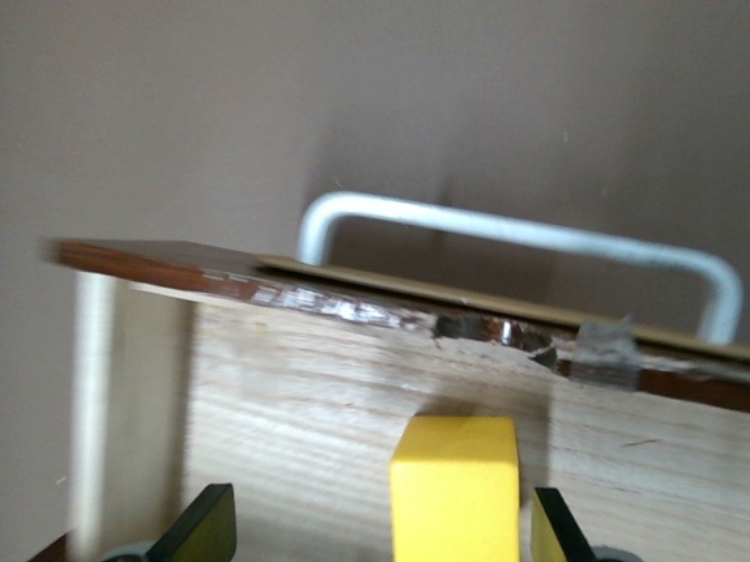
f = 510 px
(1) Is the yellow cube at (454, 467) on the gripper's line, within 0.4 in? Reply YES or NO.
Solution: NO
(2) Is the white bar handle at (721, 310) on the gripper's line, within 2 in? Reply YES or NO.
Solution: NO
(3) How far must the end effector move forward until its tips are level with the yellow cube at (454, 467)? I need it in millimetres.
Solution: around 28 mm
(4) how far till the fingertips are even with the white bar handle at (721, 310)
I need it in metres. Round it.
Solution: around 0.03 m
